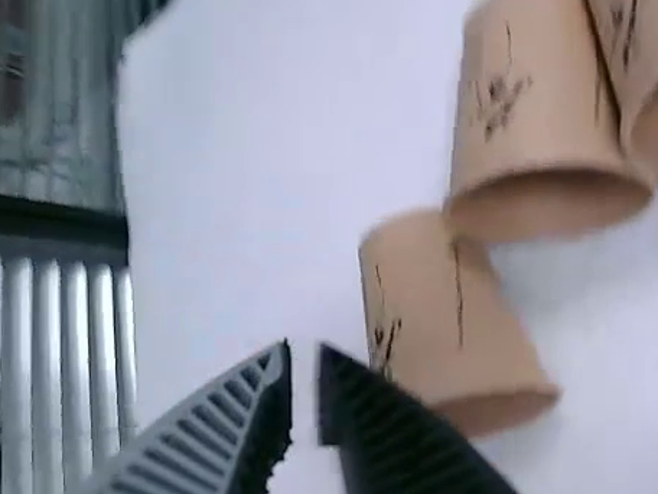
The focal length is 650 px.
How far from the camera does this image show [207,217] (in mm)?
468

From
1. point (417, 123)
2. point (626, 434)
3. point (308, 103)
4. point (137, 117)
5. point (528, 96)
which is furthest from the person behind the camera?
point (137, 117)

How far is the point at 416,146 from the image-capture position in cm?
32.5

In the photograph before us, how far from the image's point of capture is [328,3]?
389 mm

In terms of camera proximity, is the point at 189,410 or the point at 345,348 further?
the point at 345,348

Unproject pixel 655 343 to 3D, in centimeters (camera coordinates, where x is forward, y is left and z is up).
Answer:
(23.2, -11.6, -3.4)

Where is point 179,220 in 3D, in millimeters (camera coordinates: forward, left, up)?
(495, 113, 20)

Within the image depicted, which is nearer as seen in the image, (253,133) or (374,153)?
(374,153)

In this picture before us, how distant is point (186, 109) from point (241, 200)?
11.1cm

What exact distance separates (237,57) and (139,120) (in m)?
0.145

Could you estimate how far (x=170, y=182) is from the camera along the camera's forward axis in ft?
1.671

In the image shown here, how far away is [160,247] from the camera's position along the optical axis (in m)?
0.515

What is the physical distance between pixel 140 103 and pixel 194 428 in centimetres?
50.4

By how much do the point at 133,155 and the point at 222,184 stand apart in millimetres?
148

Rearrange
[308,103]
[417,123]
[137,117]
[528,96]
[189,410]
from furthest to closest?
[137,117] → [308,103] → [417,123] → [528,96] → [189,410]

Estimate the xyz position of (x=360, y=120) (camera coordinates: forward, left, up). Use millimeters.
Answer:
(357, -17, 69)

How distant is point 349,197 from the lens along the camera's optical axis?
35.8 centimetres

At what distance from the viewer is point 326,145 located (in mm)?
377

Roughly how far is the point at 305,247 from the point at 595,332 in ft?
0.590

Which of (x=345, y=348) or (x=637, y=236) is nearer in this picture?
(x=637, y=236)

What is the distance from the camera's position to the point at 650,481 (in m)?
0.231

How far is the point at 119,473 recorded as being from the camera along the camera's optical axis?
93 millimetres

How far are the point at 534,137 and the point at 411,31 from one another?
16.7 cm
